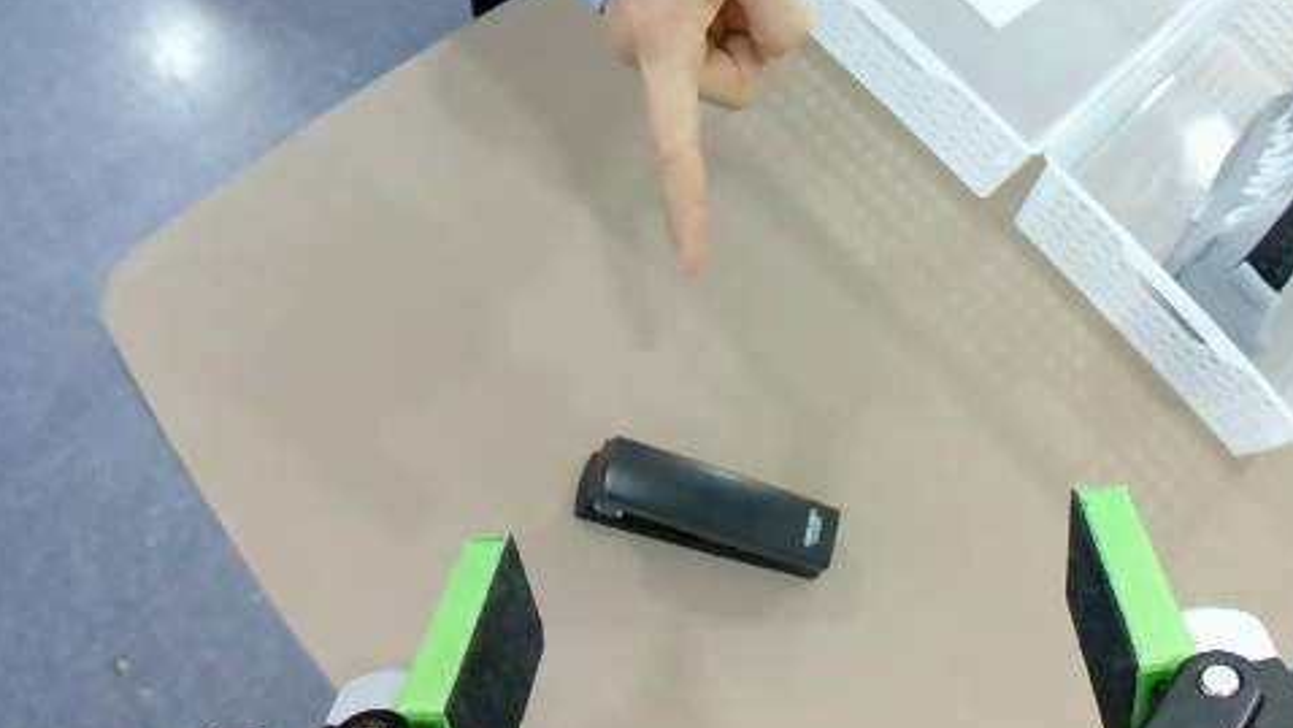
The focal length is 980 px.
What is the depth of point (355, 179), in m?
0.51
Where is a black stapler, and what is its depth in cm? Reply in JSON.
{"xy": [710, 507], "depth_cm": 41.3}
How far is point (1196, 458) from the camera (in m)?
0.51
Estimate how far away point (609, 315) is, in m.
0.50
